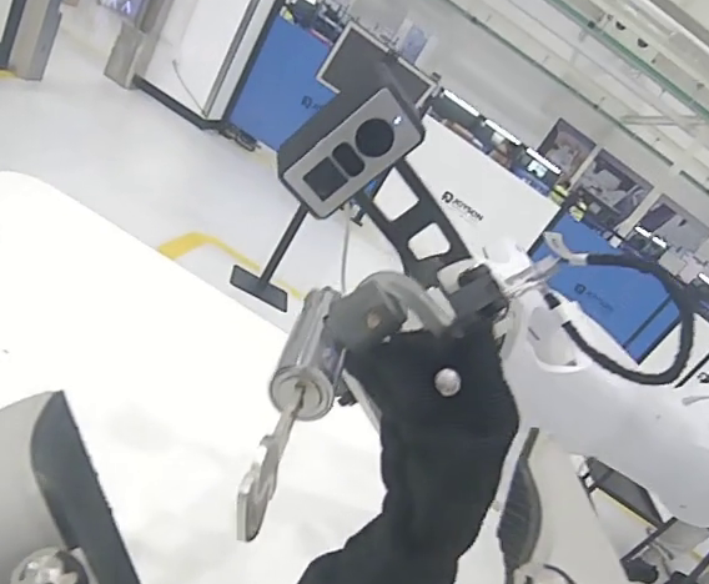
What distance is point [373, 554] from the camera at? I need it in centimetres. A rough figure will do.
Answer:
21 centimetres.
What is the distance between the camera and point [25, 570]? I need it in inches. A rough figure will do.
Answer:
3 inches.
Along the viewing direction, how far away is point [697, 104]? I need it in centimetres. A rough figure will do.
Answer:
488 centimetres.
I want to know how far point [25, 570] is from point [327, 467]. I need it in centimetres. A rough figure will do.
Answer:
49 centimetres.
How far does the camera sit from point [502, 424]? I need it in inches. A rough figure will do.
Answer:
8 inches.
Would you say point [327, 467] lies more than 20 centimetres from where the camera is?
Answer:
Yes.
